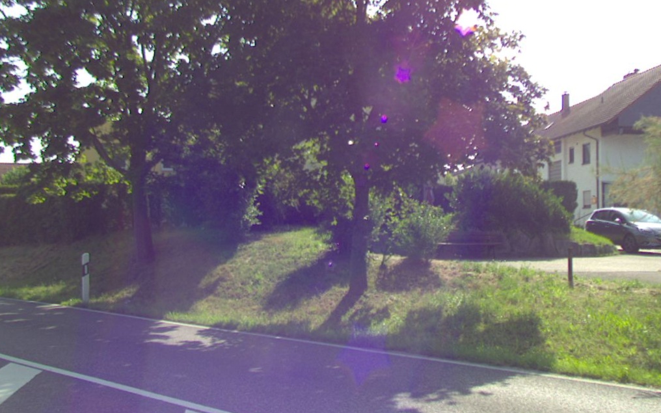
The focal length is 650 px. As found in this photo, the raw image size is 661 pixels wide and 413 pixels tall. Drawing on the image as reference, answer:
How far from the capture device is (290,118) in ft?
37.9

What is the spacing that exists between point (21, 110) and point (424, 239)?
9900 millimetres

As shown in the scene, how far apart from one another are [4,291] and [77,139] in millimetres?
5256

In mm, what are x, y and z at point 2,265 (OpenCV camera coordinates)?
(-10723, 1877, 21416)

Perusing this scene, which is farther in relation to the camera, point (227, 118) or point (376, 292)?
point (227, 118)

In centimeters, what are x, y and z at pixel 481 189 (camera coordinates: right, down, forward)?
(457, -49, 1945)

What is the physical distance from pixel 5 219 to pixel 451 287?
1764 cm

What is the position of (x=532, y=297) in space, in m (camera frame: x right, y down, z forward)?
(3.29, 1.43, 10.48)

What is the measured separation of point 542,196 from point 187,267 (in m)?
10.9

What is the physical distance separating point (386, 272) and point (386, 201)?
2081 millimetres

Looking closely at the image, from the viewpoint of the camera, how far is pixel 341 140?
11.0m

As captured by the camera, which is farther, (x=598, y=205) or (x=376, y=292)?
(x=598, y=205)

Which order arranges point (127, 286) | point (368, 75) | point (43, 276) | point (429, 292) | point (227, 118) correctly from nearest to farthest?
point (368, 75)
point (429, 292)
point (227, 118)
point (127, 286)
point (43, 276)

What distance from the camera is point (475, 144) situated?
10.6m

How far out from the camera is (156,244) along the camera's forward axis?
1829 centimetres

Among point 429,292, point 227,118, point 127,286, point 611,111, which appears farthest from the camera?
point 611,111

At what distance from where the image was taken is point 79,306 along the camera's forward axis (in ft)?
43.3

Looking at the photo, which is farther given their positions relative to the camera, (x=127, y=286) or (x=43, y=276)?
(x=43, y=276)

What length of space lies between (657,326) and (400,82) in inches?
209

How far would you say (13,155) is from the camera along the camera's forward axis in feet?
58.5

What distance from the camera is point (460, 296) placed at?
36.4 feet

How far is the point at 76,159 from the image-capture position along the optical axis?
60.6 ft

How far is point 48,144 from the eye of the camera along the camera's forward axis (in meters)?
17.3
